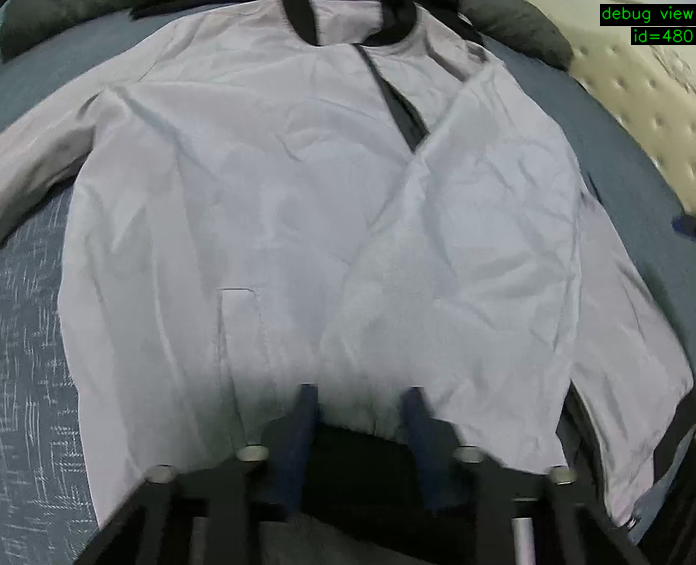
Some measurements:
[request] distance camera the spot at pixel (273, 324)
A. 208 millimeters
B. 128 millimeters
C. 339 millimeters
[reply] B.
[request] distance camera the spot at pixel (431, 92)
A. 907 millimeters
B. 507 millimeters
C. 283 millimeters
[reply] C.
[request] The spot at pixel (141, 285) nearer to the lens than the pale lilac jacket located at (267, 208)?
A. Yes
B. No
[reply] A.
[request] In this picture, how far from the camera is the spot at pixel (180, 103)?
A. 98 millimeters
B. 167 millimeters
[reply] B.
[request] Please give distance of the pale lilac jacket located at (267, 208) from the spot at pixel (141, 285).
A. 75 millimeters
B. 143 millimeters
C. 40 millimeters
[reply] A.
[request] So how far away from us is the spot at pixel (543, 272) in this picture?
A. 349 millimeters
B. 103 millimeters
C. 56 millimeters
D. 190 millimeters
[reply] D.
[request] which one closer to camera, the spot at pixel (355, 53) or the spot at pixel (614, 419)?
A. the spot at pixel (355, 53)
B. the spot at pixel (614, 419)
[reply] B.
